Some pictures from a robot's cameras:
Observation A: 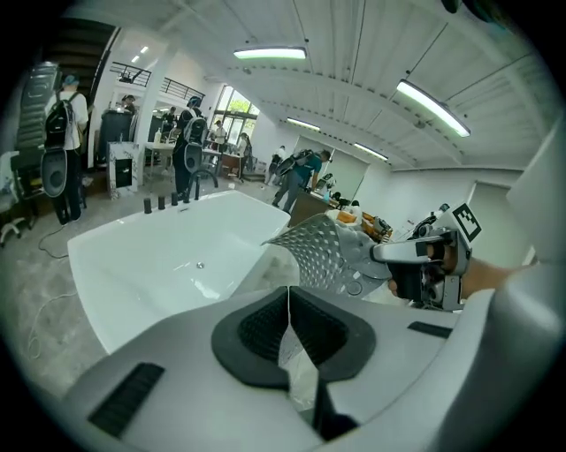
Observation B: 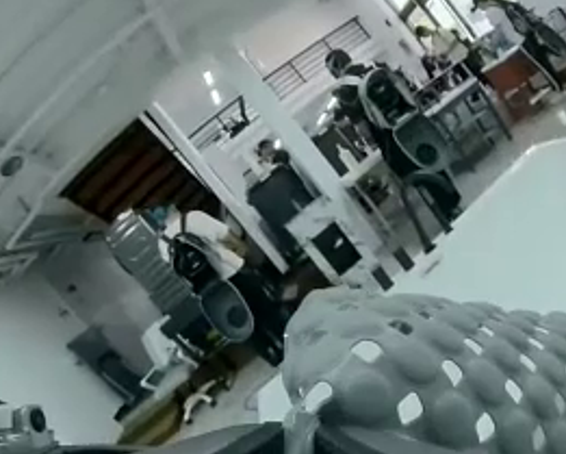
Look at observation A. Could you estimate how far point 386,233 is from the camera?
That's 9.6 feet.

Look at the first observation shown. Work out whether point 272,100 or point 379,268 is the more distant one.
Point 272,100 is further.

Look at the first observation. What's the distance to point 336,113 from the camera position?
About 9.6 feet from the camera.

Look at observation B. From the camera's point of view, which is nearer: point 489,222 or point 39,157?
The nearer one is point 489,222.

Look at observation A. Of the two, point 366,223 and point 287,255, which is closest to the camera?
Point 287,255 is in front.

